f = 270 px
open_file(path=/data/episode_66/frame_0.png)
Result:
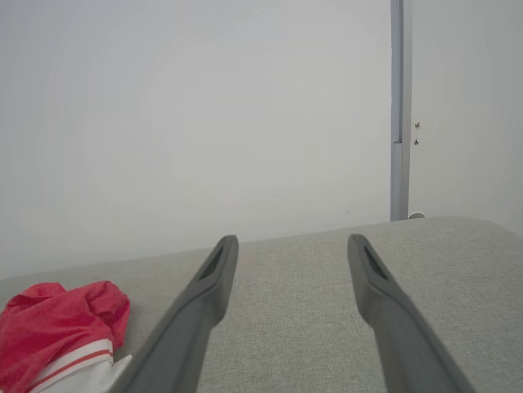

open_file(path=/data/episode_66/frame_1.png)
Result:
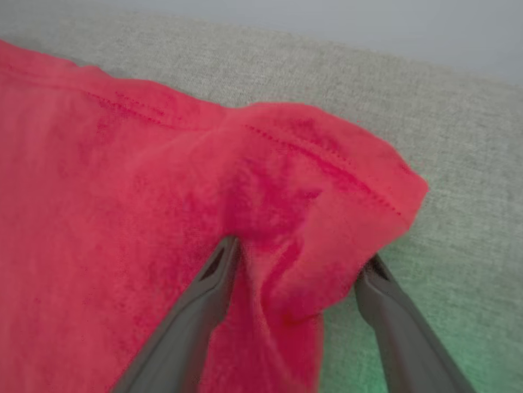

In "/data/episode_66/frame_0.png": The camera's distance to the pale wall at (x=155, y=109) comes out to 53.8 cm.
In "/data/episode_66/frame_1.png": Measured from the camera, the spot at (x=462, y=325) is 9.9 cm away.
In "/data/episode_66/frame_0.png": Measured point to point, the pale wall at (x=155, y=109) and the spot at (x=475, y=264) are 57.3 cm apart.
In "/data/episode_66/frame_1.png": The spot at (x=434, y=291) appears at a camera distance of 10.7 cm.
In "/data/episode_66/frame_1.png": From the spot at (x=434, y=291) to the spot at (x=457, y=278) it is 1.1 cm.
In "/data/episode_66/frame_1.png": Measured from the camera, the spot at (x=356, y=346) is 10.6 cm away.
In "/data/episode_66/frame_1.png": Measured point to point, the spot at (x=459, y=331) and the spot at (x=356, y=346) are 4.0 cm apart.
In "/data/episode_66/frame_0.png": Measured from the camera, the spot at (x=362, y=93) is 51.5 cm away.
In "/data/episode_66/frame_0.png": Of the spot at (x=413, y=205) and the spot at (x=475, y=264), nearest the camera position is the spot at (x=475, y=264).
